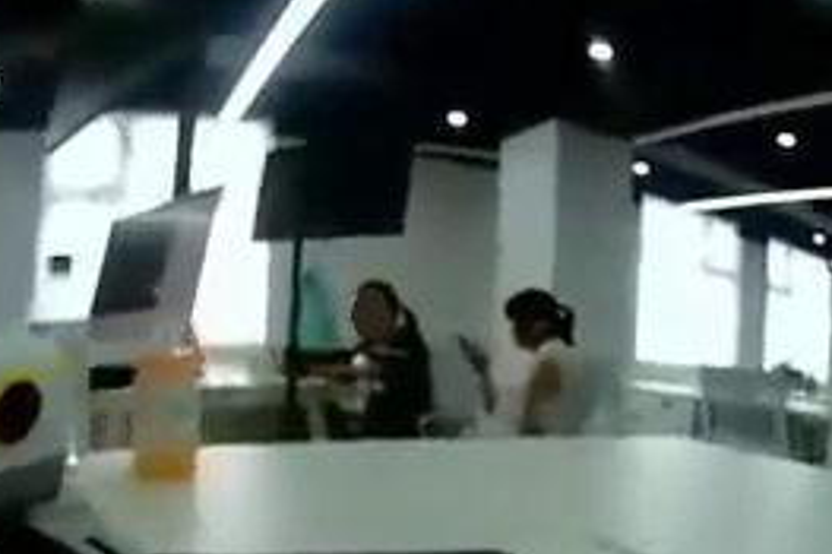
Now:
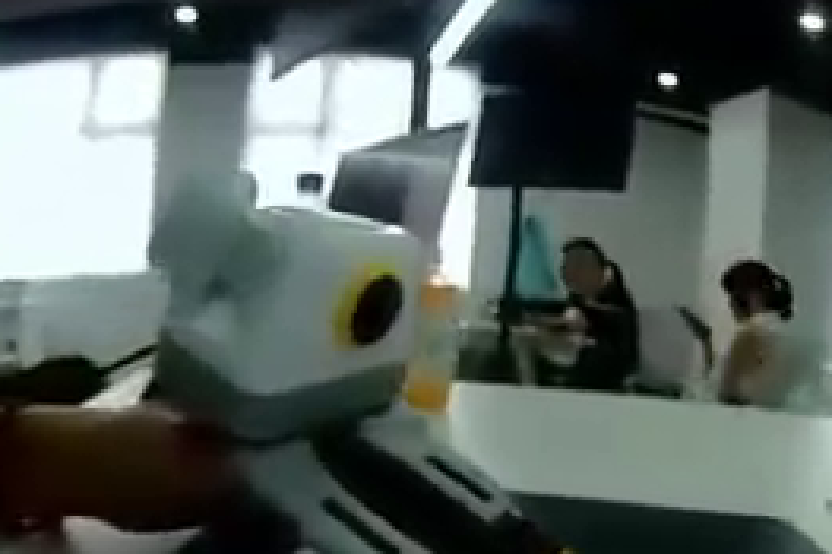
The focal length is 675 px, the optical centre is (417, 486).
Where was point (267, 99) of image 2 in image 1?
[60, 166]
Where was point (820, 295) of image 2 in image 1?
[618, 315]
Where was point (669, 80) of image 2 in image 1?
[458, 119]
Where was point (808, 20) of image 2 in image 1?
[597, 51]
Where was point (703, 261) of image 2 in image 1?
[495, 294]
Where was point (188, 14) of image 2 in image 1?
out of view
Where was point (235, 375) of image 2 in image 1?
out of view
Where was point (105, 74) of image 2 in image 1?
out of view
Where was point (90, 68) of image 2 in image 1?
out of view
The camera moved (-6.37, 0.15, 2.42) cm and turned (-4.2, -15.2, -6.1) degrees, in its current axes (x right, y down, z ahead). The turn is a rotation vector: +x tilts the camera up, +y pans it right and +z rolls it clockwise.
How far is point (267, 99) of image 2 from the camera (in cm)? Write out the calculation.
Same point in image 1: (60, 166)
Lens distortion: too large to triangulate
Depth ≈ 383.6 cm
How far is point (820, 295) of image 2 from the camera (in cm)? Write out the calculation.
Same point in image 1: (618, 315)
Lens distortion: too large to triangulate
Depth ≈ 378.8 cm
